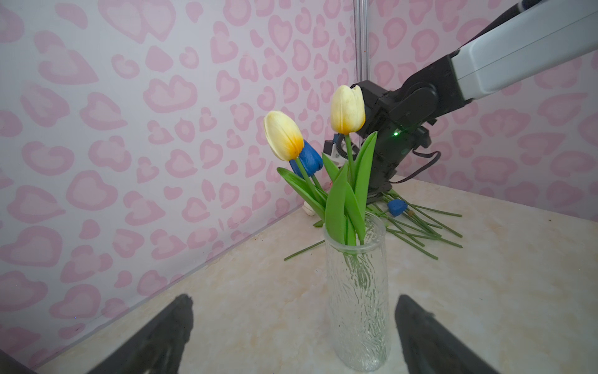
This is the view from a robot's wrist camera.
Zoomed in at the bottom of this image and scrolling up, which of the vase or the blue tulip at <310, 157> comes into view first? The vase.
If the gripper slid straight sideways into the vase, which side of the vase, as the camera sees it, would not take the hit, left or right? Right.
